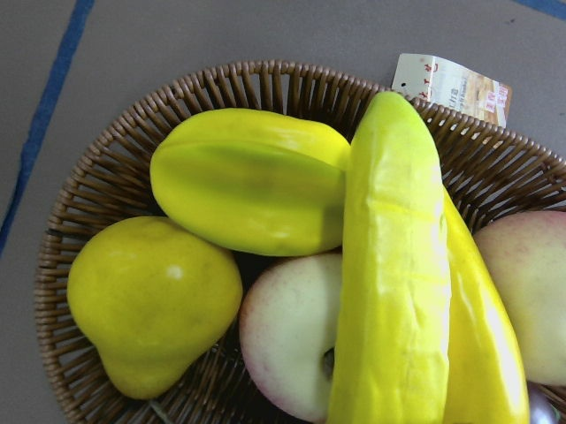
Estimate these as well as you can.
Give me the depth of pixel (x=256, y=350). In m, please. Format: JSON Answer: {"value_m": 0.170}
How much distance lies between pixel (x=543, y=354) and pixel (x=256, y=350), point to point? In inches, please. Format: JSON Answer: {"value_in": 4.7}
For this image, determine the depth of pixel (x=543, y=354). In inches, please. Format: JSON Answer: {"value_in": 6.7}
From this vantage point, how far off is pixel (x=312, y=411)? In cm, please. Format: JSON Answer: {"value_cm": 16.7}
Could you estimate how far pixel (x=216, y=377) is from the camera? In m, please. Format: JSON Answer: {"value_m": 0.234}
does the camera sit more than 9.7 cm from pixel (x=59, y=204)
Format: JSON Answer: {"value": true}
